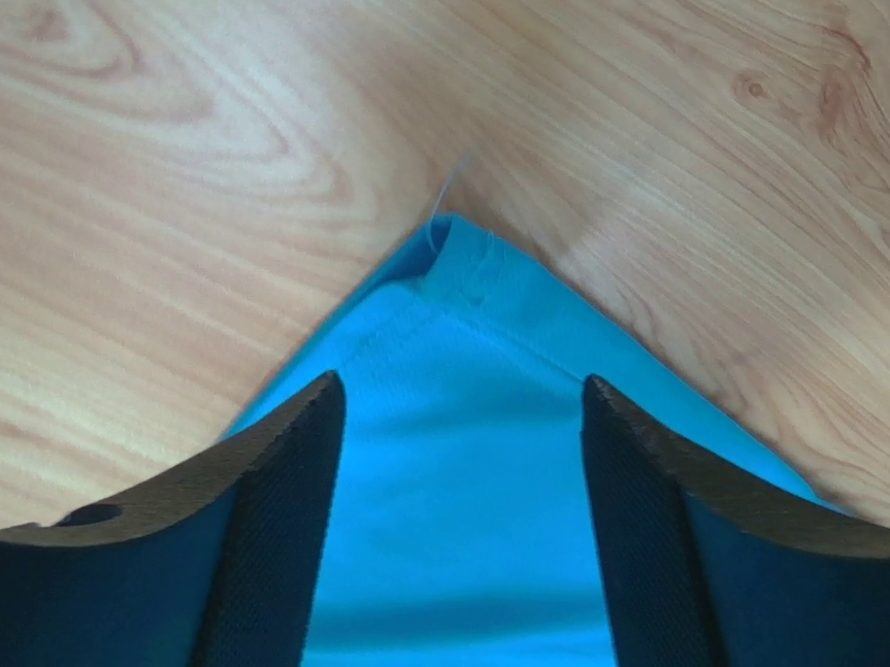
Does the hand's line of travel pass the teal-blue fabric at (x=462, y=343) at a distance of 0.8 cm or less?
No.
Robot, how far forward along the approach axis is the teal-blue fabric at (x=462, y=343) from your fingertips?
~26 mm.
